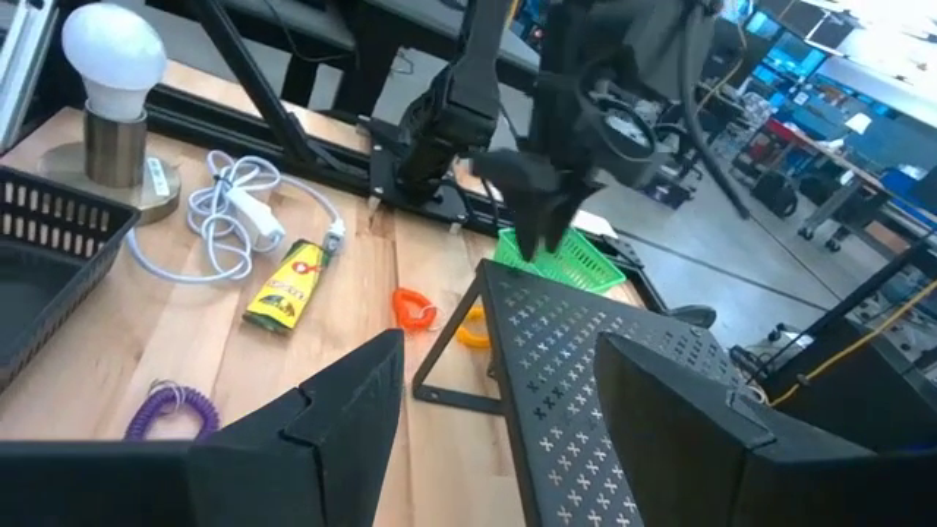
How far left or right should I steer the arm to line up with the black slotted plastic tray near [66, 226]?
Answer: Looks like 11.4 inches left.
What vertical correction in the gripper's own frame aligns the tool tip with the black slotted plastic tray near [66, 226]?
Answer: Move 1.3 inches down.
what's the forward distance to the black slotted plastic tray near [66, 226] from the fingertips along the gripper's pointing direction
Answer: Still 8.6 inches.
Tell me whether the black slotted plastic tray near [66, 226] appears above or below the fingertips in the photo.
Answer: In the photo, the black slotted plastic tray near [66, 226] is above the fingertips.
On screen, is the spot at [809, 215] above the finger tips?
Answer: Yes.
